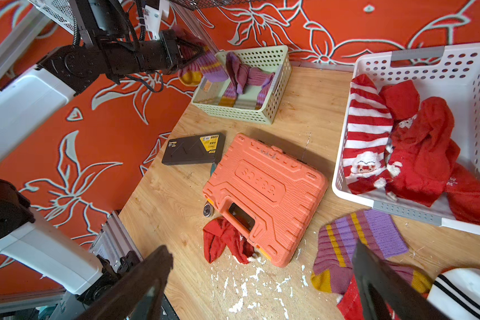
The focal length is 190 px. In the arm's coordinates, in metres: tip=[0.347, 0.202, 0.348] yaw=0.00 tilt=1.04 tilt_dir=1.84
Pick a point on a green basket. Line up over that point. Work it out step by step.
Green basket: at (261, 115)
Going straight down, the gripper lands at: (335, 261)
Offset right in the image ≈ -0.130 m
Offset up in the image ≈ 0.322 m
Image right, in the arm's axes = (cos(yaw), sin(yaw)) = (cos(0.00), sin(0.00)) = (1.000, 0.000)
Image up, in the arm's axes = (-sin(yaw), cos(yaw)) = (0.000, 1.000)
Move = offset right × image right + offset up × image up = -0.130 × (1.000, 0.000) + 0.322 × (0.000, 1.000) = (-0.130, 0.322) m
Goal = tip + move = (0.347, 0.202) + (-0.130, 0.322) = (0.217, 0.524) m
Length of the move = √((-0.130)² + 0.322²) = 0.347 m
Lined up already (within 0.02 m)? 0.347 ≥ 0.02, so no
